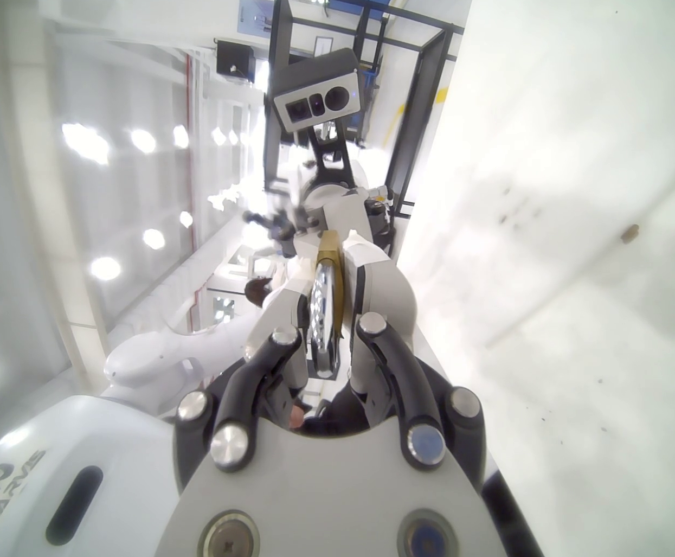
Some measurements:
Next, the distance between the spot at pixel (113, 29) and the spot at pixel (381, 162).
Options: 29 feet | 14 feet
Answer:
14 feet
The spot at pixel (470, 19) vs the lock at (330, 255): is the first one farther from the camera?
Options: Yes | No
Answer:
Yes
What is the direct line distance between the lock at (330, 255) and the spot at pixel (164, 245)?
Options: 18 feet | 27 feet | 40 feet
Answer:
18 feet
